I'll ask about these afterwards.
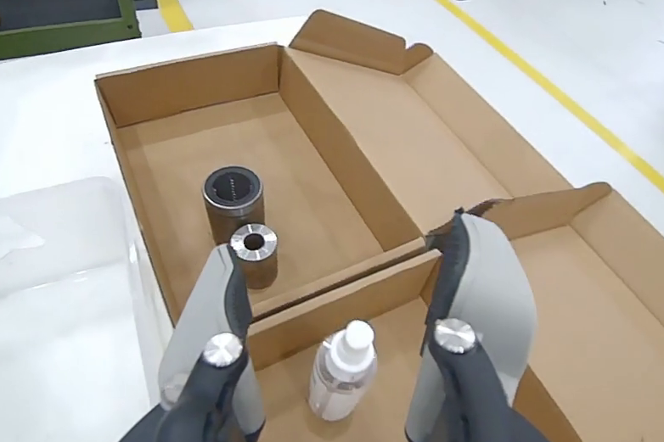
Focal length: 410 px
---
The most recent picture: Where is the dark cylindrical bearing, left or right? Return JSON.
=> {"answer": "left"}
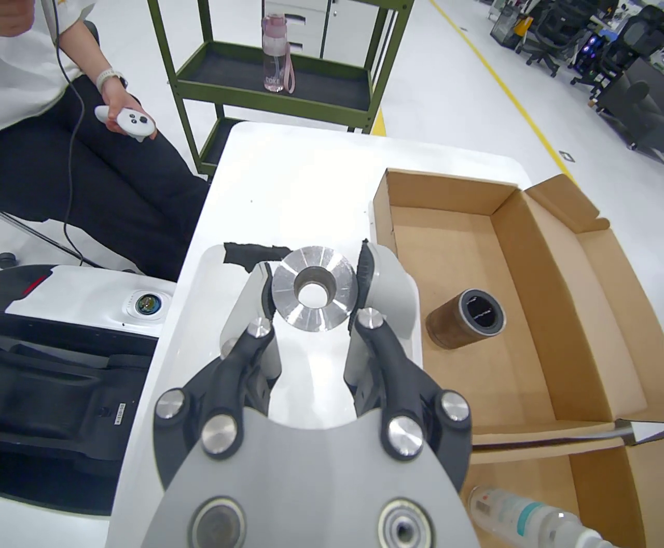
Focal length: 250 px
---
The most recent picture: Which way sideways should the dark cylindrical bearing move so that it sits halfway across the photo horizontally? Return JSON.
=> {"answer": "left"}
